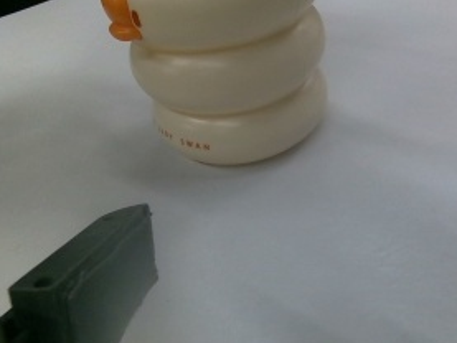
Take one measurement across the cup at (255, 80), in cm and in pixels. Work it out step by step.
Physical span ≈ 9.8 cm
Edges: (136, 80), (324, 80)
Apparent span = 324 - 136 = 188 px
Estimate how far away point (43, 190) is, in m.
0.202
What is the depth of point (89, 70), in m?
0.312
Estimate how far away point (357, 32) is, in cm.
30.2
